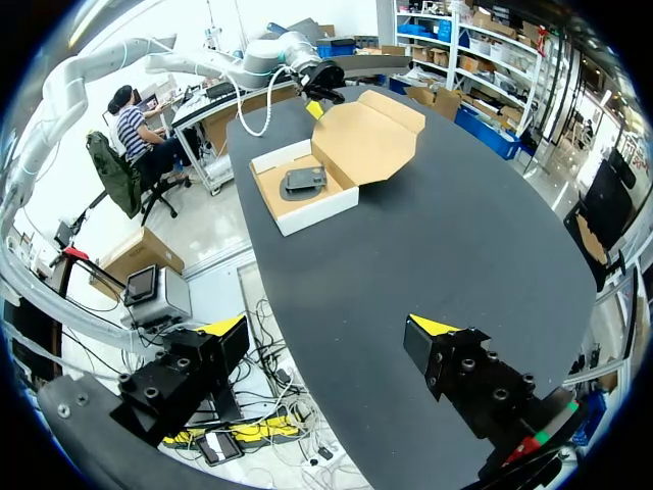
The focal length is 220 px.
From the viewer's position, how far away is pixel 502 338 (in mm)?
216

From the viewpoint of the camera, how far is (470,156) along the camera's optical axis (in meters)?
0.443

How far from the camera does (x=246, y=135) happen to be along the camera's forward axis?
569 mm

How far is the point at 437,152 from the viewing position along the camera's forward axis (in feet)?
1.476

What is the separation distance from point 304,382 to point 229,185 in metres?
1.727

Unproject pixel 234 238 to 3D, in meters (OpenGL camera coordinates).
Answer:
(-0.611, 0.047, -1.294)

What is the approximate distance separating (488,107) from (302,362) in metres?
2.954

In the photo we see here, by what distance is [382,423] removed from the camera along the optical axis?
0.186 meters

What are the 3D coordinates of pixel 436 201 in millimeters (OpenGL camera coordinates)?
(200, 82, -361)

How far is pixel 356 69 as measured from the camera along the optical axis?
1.637 m

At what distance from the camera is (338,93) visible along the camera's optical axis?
445 mm

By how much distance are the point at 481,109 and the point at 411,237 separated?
2.699 metres

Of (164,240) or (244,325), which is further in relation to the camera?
(164,240)

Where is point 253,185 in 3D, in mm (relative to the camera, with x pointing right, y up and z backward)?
(-159, 127, -423)

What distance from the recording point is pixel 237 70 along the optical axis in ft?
1.336

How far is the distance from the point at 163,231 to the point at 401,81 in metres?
3.319

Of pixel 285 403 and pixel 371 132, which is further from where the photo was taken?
pixel 285 403

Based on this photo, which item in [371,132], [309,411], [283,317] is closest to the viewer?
[283,317]

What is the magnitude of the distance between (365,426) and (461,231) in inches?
13.09

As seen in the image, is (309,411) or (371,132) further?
(309,411)

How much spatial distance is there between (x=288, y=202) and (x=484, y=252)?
1.182ft

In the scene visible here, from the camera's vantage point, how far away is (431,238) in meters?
0.319

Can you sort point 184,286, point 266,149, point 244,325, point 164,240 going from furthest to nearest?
1. point 164,240
2. point 184,286
3. point 266,149
4. point 244,325
